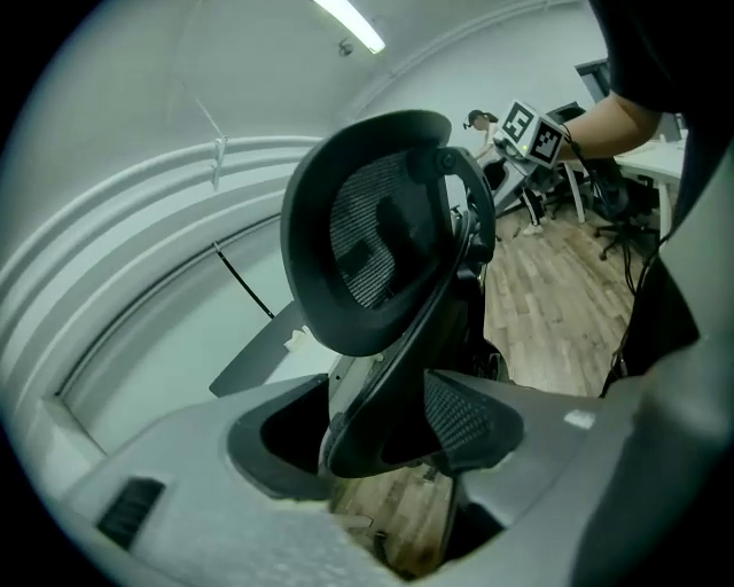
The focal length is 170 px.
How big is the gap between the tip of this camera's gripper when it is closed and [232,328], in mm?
1432

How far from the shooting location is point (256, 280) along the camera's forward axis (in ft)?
4.265

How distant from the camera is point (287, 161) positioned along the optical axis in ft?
3.962

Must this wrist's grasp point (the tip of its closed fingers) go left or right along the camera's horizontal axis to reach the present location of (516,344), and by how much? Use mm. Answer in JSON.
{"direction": "right", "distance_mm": 965}

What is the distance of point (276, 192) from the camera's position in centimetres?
145.2

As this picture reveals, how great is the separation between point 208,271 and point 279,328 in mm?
732

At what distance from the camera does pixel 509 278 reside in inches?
54.97

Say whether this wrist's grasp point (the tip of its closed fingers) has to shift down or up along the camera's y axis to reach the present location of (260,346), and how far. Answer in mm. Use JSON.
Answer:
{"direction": "down", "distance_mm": 311}

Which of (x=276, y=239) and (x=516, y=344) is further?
(x=276, y=239)

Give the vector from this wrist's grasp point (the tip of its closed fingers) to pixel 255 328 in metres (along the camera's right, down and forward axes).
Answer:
(-0.910, 0.235, 1.097)

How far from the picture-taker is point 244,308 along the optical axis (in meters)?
1.186

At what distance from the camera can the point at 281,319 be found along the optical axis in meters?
1.165

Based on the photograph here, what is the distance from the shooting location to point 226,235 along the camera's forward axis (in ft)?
3.786

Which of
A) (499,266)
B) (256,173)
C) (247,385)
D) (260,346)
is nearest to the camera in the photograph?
(247,385)

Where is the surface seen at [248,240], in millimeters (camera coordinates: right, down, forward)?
(-1068, -457, 1310)

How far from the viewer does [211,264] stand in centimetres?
106.1

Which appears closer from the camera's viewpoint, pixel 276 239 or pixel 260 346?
pixel 260 346

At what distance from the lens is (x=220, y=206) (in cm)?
101.9

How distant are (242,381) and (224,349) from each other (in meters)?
0.328

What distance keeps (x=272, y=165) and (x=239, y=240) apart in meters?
0.685

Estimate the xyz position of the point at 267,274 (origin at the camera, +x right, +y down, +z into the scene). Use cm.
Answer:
(-88.6, -15.2, 137.7)

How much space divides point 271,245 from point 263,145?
0.854 m

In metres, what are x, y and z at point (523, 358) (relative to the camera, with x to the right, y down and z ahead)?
(0.951, 0.411, 0.822)

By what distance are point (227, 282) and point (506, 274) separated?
2.491 m

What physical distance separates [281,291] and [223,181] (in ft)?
3.398

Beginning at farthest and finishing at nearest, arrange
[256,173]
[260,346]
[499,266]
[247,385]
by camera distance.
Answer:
[499,266], [256,173], [260,346], [247,385]
